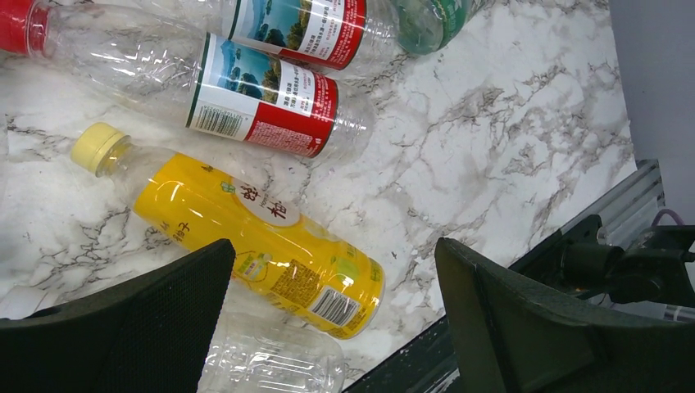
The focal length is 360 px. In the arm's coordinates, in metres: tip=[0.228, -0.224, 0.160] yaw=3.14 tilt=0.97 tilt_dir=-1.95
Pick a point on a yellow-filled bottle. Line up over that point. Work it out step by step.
Yellow-filled bottle: at (317, 277)
Going straight down, the gripper lands at: (270, 229)
Gap right in the picture ≈ 0.030 m
Gap up in the picture ≈ -0.033 m
Picture right, in the arm's axes = (cos(yaw), sin(yaw)) = (cos(3.14), sin(3.14)) = (-1.000, 0.002)
Picture up, in the arm's axes = (-sin(yaw), cos(yaw)) = (-0.002, -1.000)
Move = gap right · picture right + gap up · picture up = 0.030 · (-1.000, 0.002) + (-0.033) · (-0.002, -1.000) = (-0.030, 0.033) m
Target = tip + move = (0.228, -0.224) + (-0.030, 0.033) = (0.198, -0.191) m
Distance to move = √((-0.030)² + 0.033²) = 0.045 m
Lined up already (within 0.02 m)? 0.045 ≥ 0.02, so no
